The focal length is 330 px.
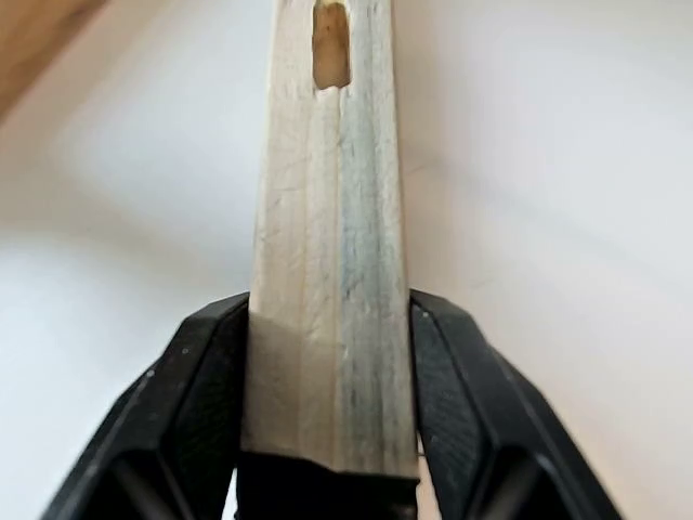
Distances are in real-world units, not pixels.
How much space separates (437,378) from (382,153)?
61 millimetres

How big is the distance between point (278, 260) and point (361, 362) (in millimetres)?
33

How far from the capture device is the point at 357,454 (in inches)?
2.84

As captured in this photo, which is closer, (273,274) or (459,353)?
(459,353)

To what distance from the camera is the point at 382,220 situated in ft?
0.283

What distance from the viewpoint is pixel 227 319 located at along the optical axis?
73 mm

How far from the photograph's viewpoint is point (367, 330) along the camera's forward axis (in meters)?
0.078

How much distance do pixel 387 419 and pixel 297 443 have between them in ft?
0.068

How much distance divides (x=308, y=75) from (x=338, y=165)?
0.106 ft

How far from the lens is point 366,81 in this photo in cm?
9.8

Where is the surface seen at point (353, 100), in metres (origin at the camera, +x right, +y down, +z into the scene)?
(0.003, -0.052, 0.096)

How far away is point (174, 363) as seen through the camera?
6.2cm

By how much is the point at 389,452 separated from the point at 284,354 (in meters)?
0.032

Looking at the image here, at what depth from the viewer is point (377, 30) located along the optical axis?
102mm

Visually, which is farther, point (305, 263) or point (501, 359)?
point (305, 263)

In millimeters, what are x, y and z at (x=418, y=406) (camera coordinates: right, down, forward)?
(17, 29, 75)

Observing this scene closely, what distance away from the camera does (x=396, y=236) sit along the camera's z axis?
0.085 m

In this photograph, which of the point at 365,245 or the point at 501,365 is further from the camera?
the point at 365,245

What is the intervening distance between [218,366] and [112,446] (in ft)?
0.068

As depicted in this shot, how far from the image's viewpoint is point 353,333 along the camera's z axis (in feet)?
0.257

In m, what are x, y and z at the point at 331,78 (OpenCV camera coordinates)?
(-0.003, -0.061, 0.101)
